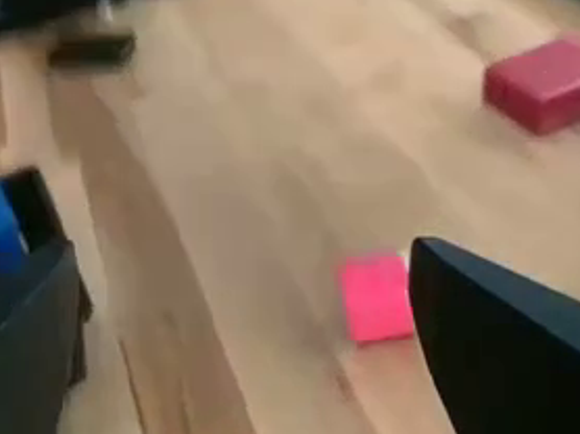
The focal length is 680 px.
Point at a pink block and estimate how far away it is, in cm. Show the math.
Location: (372, 276)
Endpoints: (370, 257), (383, 338)
Size in the image = √((383 - 370)² + (338 - 257)²) = 82 px
Physical size ≈ 3.3 cm
Distance from the camera = focal length · physical size / size in the image = 680 · 3.3 / 82 = 27.4 cm
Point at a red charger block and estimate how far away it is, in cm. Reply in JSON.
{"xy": [551, 86], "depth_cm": 35.7}
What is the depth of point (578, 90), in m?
0.36
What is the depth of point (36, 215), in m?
0.32
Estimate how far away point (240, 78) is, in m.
0.46
